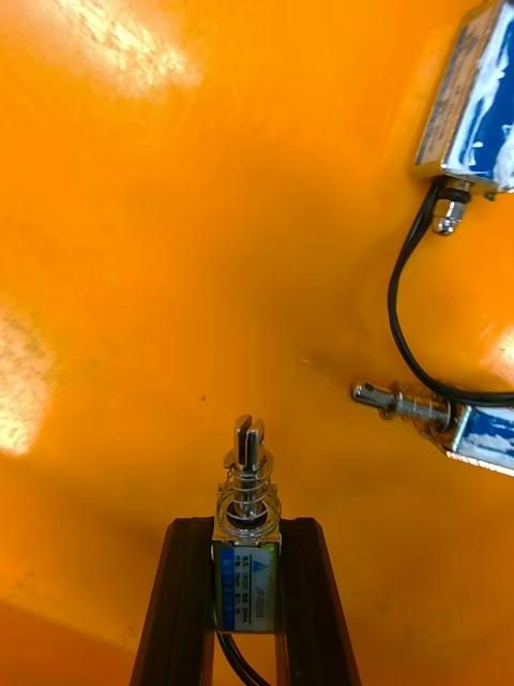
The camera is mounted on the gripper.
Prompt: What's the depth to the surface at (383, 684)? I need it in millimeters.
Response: ~157 mm.

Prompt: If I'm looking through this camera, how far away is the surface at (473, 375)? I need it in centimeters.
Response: ~10.7 cm.

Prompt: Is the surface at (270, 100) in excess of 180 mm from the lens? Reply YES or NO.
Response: NO.

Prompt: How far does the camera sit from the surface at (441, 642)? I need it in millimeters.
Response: ~149 mm.

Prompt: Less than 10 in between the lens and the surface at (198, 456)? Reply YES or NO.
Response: YES.

